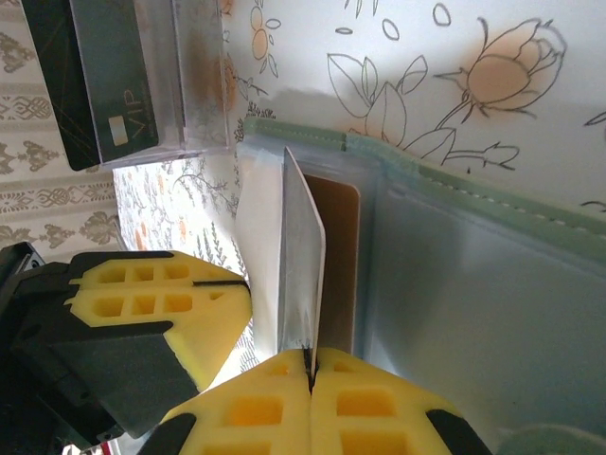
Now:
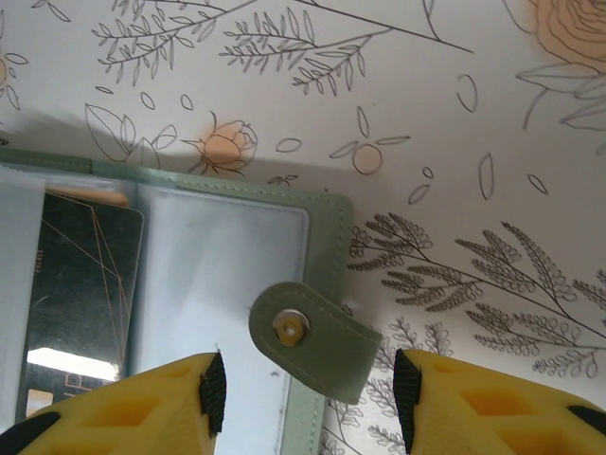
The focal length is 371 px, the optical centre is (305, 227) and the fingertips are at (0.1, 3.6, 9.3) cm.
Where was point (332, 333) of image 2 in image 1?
out of view
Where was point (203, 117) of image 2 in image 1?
[465, 31]
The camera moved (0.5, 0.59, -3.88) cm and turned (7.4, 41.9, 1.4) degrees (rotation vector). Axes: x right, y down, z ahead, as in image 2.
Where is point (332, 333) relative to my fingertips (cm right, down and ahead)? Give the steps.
In image 1: out of view, so can't triangulate
Estimated depth ≈ 10.4 cm
Right of the camera = (x - centre x) · depth / focal length = (332 - 305) · 10.4 / 371 = 0.8 cm
Down from the camera = (y - centre y) · depth / focal length = (333 - 227) · 10.4 / 371 = 3.0 cm
Offset = (right, down, depth) - fingertips = (0.8, 3.0, 10.4) - (0.1, 3.6, 9.3) = (0.7, -0.6, 1.1) cm
Would closing now pinch that exact spot? maybe
